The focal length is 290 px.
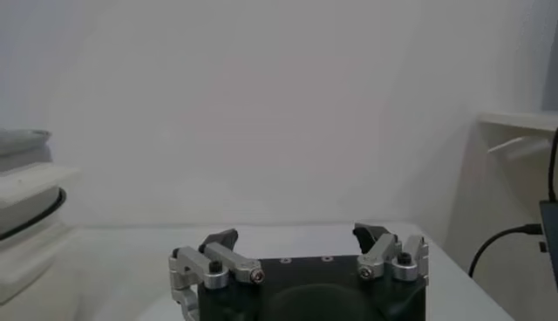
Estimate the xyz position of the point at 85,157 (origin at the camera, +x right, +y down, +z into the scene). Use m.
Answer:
(-0.384, -0.017, 0.559)

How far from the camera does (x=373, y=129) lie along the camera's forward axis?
0.531 metres

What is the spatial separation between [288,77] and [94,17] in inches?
13.67

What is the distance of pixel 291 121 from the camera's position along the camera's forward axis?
1.740 ft

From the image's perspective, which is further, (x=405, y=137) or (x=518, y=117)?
(x=405, y=137)

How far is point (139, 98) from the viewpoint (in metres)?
0.523

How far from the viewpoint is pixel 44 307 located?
0.921 ft

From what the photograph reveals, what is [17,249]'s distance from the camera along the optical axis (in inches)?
9.13

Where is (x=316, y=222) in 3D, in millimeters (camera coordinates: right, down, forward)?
(72, 116, 588)

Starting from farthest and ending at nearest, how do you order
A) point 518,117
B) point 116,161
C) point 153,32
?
point 116,161, point 153,32, point 518,117

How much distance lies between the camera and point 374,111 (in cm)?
52.2

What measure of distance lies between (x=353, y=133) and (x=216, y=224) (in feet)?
1.077

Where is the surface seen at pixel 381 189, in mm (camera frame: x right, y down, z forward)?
(197, 46, 565)

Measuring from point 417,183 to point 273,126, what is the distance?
301mm

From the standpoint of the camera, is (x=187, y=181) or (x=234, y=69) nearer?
(x=234, y=69)

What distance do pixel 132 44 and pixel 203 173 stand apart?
260 mm

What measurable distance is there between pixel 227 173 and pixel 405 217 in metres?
0.370

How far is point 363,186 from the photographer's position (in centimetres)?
56.4

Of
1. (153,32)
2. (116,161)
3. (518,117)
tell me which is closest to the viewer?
(518,117)

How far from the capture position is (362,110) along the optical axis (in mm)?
521

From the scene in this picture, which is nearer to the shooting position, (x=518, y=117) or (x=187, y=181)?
(x=518, y=117)

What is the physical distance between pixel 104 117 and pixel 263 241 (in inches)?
14.84

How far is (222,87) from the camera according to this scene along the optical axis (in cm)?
51.5
